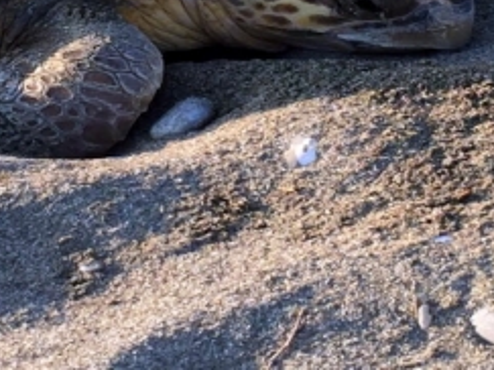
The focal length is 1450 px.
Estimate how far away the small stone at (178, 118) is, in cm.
246.7
